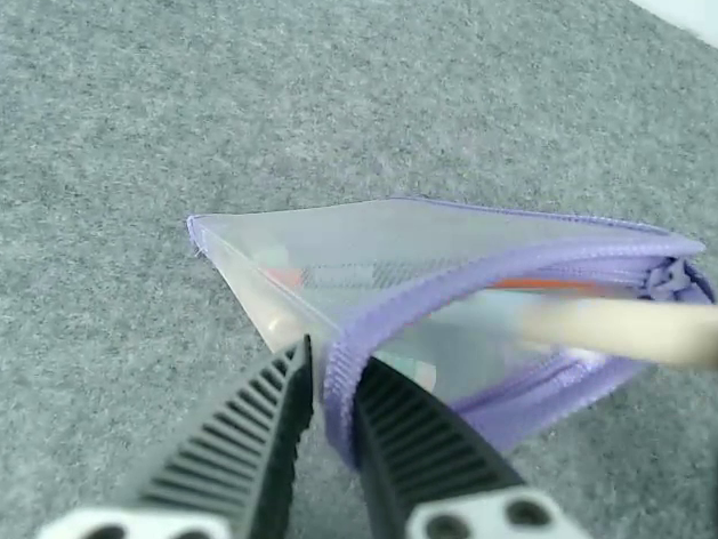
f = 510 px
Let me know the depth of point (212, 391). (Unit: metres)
About 0.280 metres.
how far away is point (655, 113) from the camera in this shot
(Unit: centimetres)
About 41.7 centimetres.
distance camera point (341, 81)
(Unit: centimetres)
About 34.9 centimetres.
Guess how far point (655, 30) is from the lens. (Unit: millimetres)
About 441 millimetres.
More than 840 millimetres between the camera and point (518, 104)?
No.
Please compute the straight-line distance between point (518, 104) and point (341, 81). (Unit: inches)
About 5.3 inches.
